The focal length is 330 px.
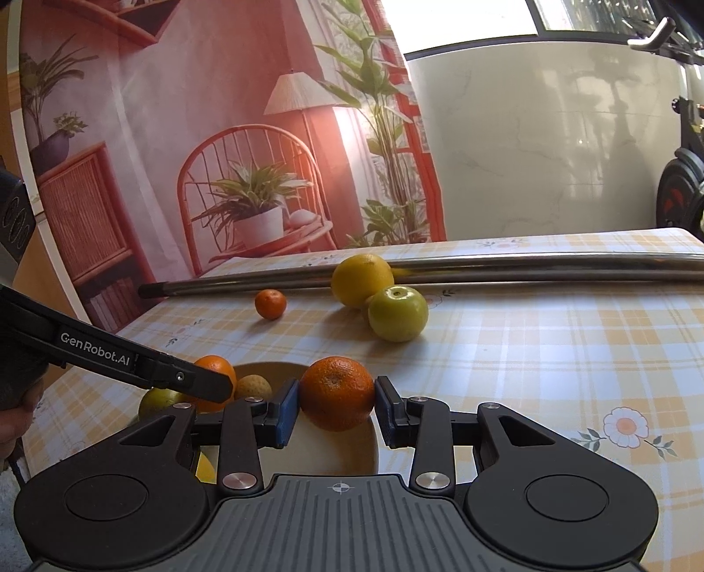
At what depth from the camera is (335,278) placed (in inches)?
12.69

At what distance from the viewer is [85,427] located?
0.261m

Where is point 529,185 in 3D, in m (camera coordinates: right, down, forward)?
(0.782, -0.496, 1.105)

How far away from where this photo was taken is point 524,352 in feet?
0.677

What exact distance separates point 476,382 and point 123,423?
1.016 ft

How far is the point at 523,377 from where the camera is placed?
18.7 centimetres

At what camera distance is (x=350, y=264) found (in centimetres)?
31.5

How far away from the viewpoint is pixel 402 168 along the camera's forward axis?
3.472 ft

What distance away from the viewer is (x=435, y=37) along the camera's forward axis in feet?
3.443

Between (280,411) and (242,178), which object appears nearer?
(280,411)

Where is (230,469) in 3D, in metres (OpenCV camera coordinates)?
(-0.022, 0.034, 0.061)

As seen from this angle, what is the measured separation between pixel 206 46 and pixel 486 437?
0.999 meters

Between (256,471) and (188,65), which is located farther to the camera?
(188,65)

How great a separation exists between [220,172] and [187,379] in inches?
29.40

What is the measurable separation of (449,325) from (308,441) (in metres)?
0.152

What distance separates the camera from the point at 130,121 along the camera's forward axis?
1.939 feet

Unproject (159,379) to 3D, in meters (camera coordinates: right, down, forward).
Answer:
(-0.086, 0.034, 0.141)

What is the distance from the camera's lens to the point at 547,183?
1.065m

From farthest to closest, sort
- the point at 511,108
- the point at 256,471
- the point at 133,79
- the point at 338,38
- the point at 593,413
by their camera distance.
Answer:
the point at 511,108 → the point at 338,38 → the point at 133,79 → the point at 593,413 → the point at 256,471

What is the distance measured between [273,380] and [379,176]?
943mm

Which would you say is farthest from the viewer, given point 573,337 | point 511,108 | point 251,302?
point 511,108

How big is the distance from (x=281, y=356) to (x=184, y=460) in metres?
0.228

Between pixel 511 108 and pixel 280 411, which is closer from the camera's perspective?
pixel 280 411
